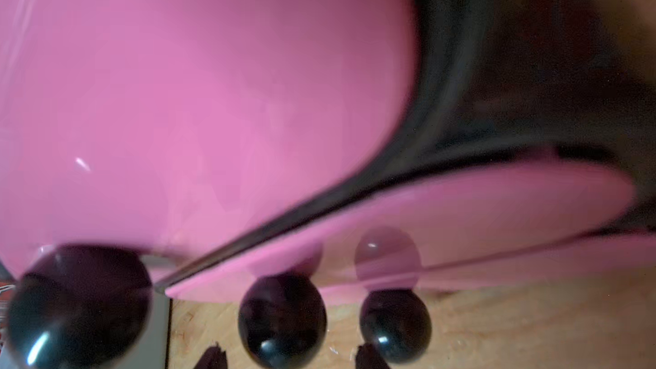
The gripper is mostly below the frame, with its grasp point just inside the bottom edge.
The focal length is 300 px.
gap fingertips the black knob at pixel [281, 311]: 1.7 centimetres
